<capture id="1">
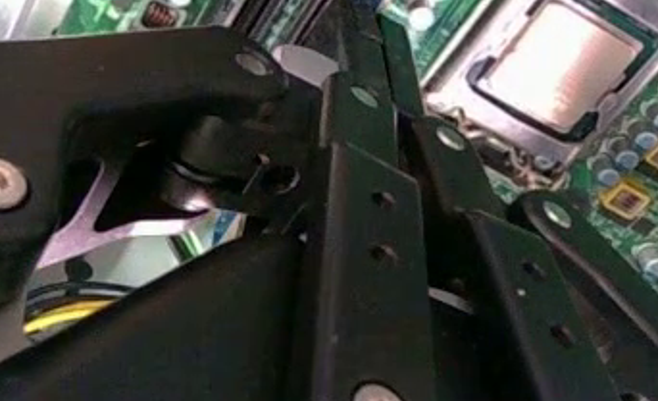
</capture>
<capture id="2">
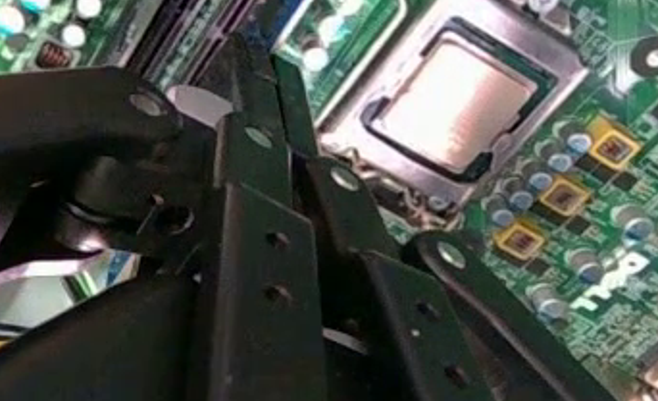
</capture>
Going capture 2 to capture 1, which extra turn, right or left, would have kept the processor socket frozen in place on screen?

right

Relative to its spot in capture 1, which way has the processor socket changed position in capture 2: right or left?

left

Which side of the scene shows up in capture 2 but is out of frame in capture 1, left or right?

right

